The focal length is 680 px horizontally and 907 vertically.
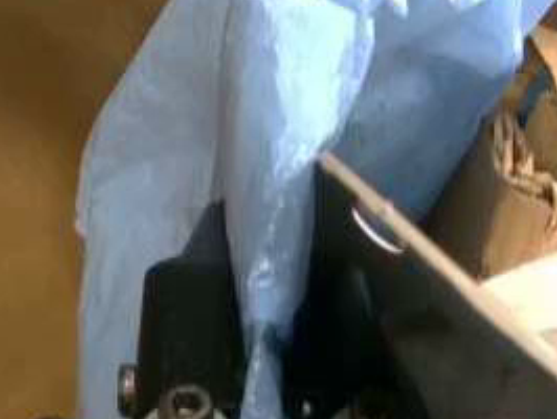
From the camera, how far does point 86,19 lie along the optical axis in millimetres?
1215

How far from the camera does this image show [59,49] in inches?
45.10

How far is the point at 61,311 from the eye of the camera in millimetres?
920

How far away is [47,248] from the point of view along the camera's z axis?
95.4cm

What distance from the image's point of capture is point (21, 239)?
93.7 centimetres

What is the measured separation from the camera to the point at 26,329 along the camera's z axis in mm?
879

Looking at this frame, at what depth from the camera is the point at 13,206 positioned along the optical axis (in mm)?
954

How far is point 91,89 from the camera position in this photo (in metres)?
1.146
